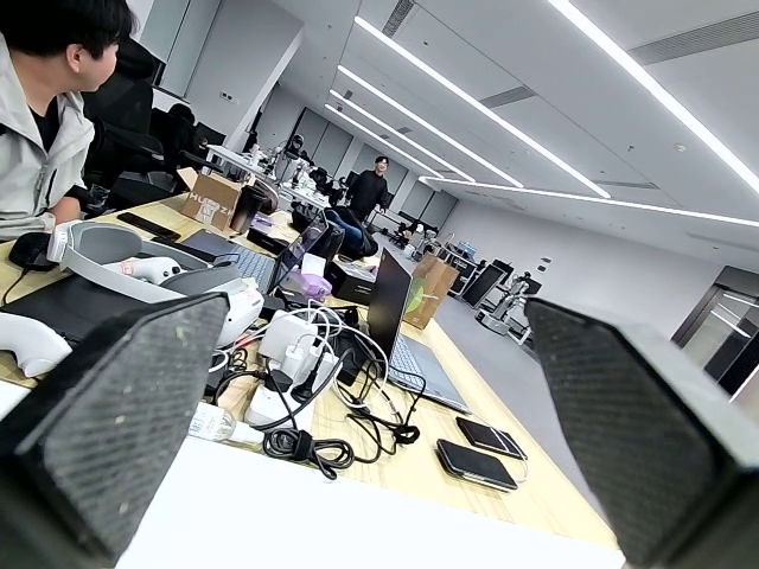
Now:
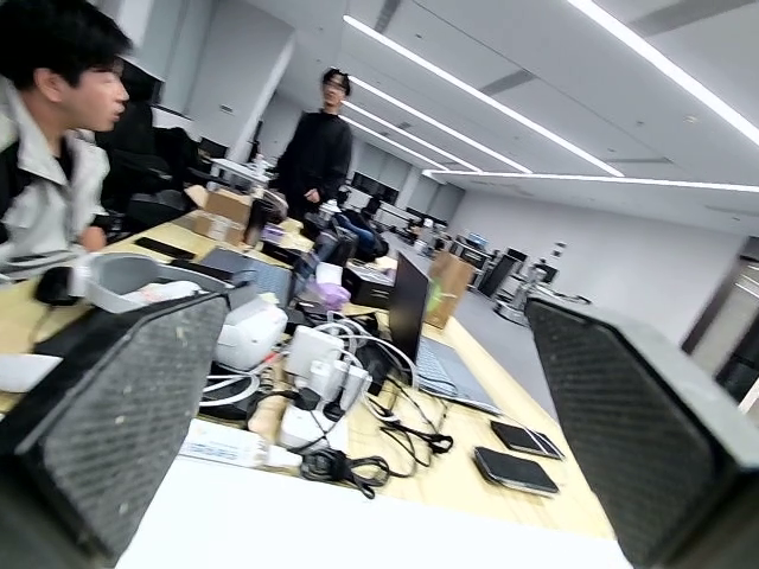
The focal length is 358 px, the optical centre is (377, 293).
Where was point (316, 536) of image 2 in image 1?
[271, 507]
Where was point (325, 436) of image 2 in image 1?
[291, 417]
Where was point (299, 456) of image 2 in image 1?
[263, 434]
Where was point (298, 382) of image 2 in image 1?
[271, 365]
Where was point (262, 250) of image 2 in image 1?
[248, 237]
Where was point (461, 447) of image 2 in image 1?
[426, 439]
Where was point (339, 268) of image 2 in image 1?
[323, 260]
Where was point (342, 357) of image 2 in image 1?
[316, 343]
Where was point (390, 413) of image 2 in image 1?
[360, 401]
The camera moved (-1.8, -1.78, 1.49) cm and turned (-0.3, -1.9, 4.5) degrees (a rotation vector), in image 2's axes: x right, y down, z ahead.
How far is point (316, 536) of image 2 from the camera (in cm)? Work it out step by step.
Same point in image 1: (271, 507)
Lens distortion: small
Corrected for the turn = (271, 507) rotated by (0.3, 1.9, -4.5) degrees = (301, 510)
Disparity in y = 510 − 536 = -26 px
Pixels from centre = 510 − 293 = 217 px
Depth = (focal length × move down − pixels from centre × move ahead) / disparity = (358 × (-1.78) − 217 × 1.49) / (-26) = (-637.24 − 323.33) / (-26) = -960.57 / (-26) = 36.9 cm
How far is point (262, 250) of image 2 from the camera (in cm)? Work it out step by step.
Same point in image 1: (248, 237)
Lens distortion: small
Corrected for the turn = (248, 237) rotated by (0.3, 1.9, -4.5) degrees = (257, 245)
Disparity in x = 257 − 262 = -5 px, too small to triangulate
Depth by eye ≈ 129.8 cm
